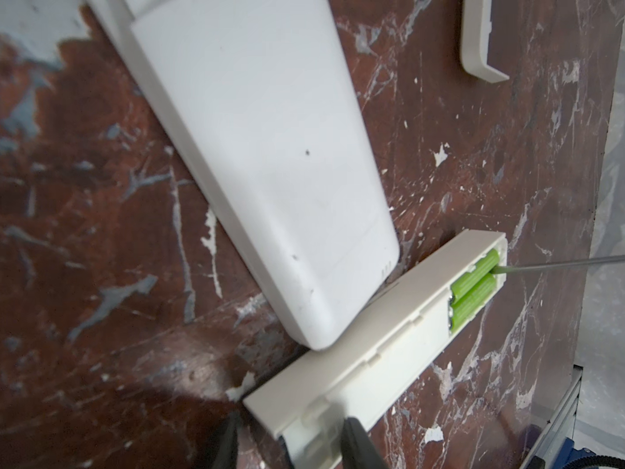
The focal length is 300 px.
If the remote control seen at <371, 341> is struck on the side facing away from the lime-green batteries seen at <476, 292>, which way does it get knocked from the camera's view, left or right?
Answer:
right
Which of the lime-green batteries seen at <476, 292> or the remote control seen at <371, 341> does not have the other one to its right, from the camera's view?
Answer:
the lime-green batteries
